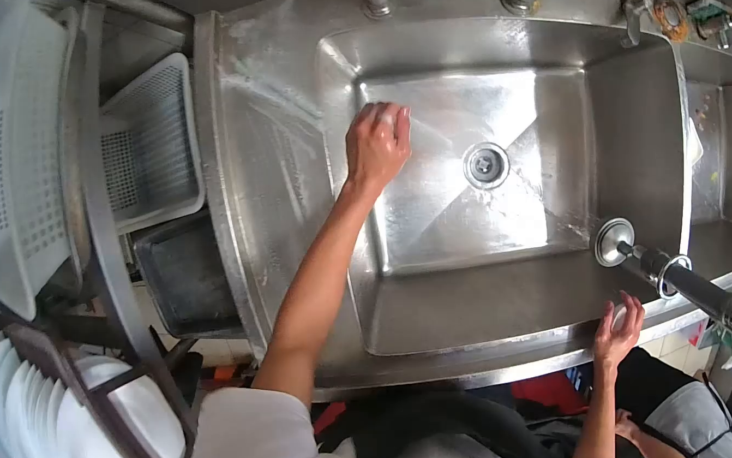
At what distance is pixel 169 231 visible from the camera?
73.7 cm

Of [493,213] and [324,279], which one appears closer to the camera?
[324,279]

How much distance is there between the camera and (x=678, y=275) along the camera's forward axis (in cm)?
21.0

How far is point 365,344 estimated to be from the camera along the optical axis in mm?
543

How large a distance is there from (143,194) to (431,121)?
750mm

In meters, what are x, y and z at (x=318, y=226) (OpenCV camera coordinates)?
(-0.071, -0.004, 0.497)

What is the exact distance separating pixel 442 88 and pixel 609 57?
0.46 m

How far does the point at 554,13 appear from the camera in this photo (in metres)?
0.37

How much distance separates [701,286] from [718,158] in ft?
3.53

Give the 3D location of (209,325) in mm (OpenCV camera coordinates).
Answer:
(-431, 253, 808)

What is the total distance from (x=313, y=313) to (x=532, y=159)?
67.3 cm

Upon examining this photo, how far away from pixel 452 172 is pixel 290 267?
19.55 inches

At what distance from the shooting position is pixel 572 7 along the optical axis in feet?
1.17

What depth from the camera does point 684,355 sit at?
1.34m

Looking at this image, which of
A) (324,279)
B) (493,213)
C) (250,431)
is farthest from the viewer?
(493,213)

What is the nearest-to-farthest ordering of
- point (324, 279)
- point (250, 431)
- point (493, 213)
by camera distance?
point (250, 431) → point (324, 279) → point (493, 213)

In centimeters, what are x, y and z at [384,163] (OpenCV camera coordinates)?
(2.3, -8.5, 43.1)

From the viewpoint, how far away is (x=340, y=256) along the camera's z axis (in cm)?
42.4

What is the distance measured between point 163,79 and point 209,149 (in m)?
0.30

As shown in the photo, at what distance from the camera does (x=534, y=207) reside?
2.595 ft

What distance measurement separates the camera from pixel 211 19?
0.41 meters

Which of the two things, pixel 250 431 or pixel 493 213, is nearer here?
pixel 250 431
